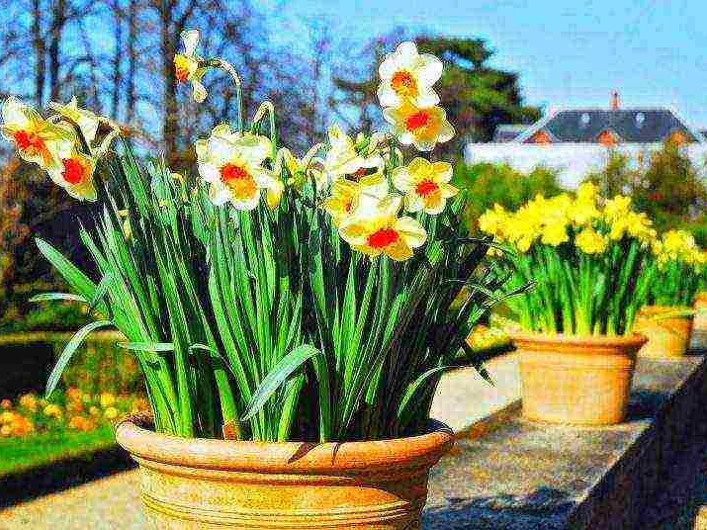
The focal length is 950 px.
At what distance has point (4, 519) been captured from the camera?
12.7ft

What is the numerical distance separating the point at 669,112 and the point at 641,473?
164 feet

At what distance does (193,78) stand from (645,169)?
106ft

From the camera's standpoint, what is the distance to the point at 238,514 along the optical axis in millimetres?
1484

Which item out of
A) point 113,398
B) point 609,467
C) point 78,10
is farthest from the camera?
point 78,10

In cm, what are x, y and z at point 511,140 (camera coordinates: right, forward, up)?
(839, 5017, 658)

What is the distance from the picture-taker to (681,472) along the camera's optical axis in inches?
195

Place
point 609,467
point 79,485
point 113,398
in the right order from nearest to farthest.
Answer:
point 609,467, point 79,485, point 113,398

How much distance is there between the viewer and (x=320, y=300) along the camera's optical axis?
1.52 meters

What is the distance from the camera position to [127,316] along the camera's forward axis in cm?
160

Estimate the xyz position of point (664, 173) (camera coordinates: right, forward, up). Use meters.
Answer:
(10.34, 31.39, 3.04)

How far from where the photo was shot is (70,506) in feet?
13.4

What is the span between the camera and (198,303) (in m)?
1.53

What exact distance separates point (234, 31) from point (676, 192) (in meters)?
17.9

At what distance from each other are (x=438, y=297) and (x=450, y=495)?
1.01 meters

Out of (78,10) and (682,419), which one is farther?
(78,10)

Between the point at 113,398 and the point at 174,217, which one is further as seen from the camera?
the point at 113,398

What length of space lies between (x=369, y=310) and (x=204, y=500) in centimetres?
40

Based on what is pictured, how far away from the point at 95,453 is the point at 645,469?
2.56 meters

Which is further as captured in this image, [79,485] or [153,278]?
[79,485]

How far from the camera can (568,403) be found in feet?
11.9

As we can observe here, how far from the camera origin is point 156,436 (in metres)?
1.53

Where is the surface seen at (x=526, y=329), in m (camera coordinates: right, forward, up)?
(0.70, 3.83, -0.26)
